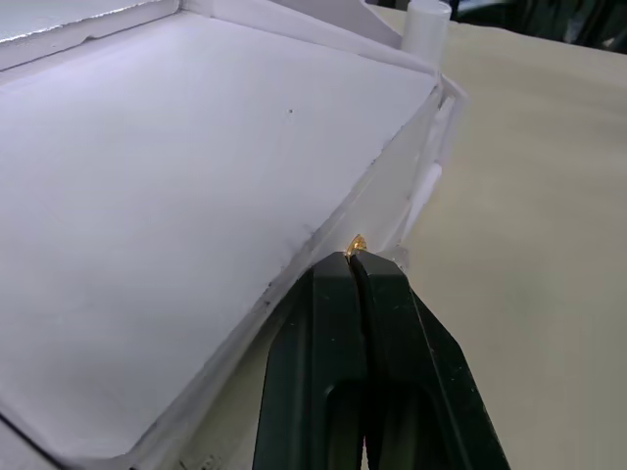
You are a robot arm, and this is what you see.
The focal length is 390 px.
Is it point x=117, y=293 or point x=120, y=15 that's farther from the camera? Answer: point x=120, y=15
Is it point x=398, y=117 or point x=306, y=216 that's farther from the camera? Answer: point x=398, y=117
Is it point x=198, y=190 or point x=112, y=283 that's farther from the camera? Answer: point x=198, y=190
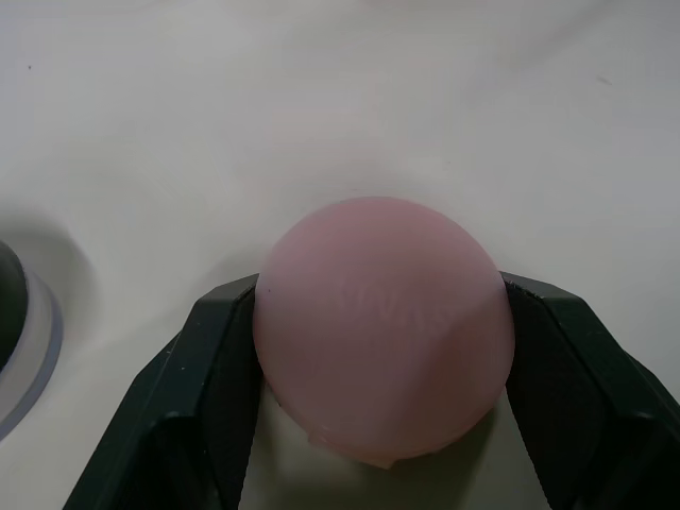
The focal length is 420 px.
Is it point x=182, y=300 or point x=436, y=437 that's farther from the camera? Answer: point x=182, y=300
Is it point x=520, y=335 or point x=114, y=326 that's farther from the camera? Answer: point x=114, y=326
